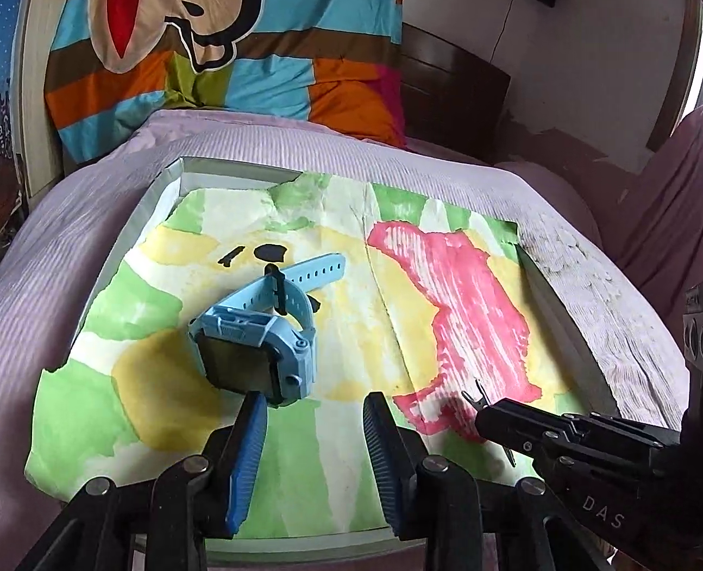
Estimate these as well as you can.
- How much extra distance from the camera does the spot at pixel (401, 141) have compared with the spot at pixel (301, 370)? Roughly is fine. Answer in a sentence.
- Relative to the spot at pixel (301, 370), the spot at pixel (401, 141) is further back by 101 cm.
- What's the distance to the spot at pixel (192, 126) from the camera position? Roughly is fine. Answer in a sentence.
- The estimated depth of the spot at pixel (192, 126) from the camera is 75 cm.
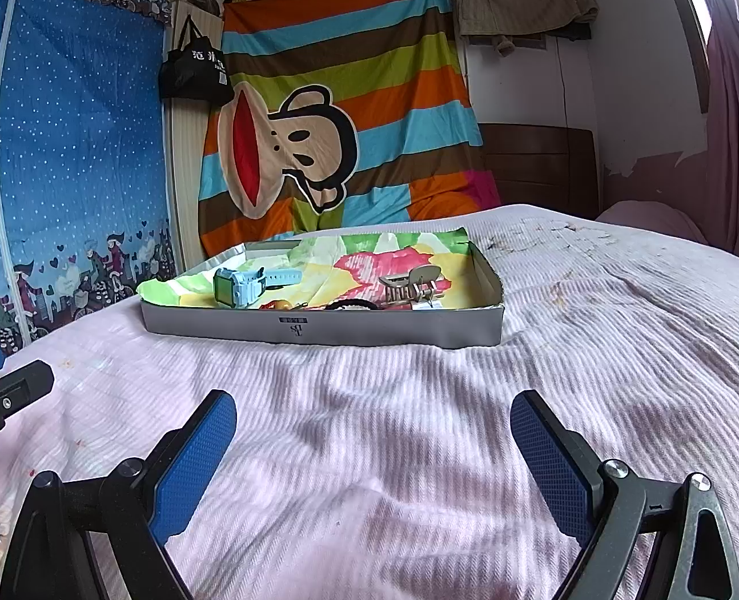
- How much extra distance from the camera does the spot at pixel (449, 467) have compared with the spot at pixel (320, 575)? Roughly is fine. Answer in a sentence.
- Relative to the spot at pixel (320, 575), the spot at pixel (449, 467) is further back by 5 cm.
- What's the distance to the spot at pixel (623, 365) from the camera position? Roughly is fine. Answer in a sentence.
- The estimated depth of the spot at pixel (623, 365) from the camera is 18 cm.
